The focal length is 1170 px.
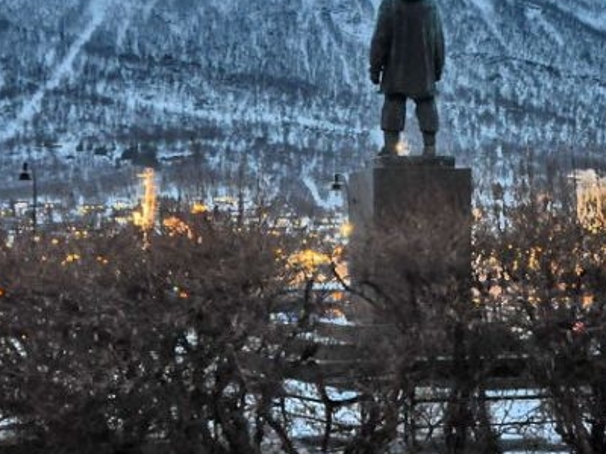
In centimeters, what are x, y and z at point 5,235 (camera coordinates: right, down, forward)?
(-285, 8, 1135)

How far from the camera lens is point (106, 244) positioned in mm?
10336

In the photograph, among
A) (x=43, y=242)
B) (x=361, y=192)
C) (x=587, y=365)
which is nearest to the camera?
(x=587, y=365)

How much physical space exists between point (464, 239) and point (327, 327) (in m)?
1.36

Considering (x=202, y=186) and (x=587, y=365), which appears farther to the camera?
(x=202, y=186)

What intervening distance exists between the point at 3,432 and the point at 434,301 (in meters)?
4.29

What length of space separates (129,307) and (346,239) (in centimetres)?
259

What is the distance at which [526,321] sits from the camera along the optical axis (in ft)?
30.0

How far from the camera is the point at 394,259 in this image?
9533mm

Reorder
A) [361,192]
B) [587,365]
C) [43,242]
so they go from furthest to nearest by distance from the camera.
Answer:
[361,192] → [43,242] → [587,365]

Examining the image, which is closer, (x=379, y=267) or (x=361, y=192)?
(x=379, y=267)

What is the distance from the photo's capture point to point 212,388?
31.1 ft

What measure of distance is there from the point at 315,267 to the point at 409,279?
2.85 ft

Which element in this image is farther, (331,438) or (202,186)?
(202,186)

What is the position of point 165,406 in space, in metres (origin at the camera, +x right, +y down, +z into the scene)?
(-1.11, 1.45, 9.51)

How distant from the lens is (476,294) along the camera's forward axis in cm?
939

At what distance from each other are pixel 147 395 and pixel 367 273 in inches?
81.4

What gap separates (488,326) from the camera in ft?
30.1

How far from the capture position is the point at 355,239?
10905 millimetres

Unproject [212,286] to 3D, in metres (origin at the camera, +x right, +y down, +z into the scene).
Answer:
(-0.72, 0.48, 9.38)

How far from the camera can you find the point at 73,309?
10.00m

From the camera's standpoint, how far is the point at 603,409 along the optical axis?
913 cm

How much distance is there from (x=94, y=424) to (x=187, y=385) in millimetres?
872
